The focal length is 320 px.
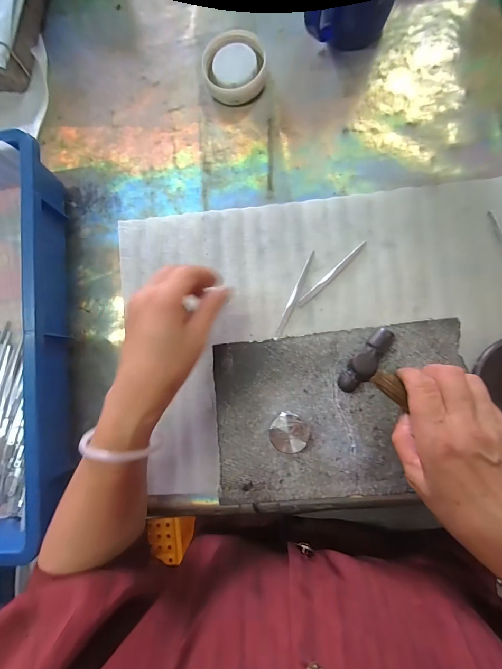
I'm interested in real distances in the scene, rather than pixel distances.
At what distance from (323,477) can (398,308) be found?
193 mm

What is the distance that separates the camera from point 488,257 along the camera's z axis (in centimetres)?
34.2

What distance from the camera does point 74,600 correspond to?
224 millimetres

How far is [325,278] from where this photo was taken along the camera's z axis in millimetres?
356

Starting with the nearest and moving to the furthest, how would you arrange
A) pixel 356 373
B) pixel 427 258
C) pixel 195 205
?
pixel 356 373
pixel 427 258
pixel 195 205

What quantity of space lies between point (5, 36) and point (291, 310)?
478 millimetres

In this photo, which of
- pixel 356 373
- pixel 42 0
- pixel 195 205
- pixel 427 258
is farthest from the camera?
pixel 42 0

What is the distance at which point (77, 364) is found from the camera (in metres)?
0.38

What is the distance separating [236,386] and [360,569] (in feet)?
0.57

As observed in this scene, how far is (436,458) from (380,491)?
8.4 cm

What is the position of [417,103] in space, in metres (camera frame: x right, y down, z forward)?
(0.193, -0.268, 0.369)

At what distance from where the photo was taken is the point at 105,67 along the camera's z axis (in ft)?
1.38

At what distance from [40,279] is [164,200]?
167mm

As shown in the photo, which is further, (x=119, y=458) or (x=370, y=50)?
(x=370, y=50)

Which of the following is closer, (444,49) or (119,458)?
(119,458)

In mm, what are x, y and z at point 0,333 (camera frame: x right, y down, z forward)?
(-305, -1, 387)

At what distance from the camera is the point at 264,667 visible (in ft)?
0.63

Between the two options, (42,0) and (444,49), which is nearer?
(444,49)

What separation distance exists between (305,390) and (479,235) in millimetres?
257

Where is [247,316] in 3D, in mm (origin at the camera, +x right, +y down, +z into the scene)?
(-5, -20, 361)

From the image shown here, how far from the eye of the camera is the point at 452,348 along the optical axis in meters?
0.28

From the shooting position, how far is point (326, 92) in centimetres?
38.1

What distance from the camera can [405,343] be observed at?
0.953ft
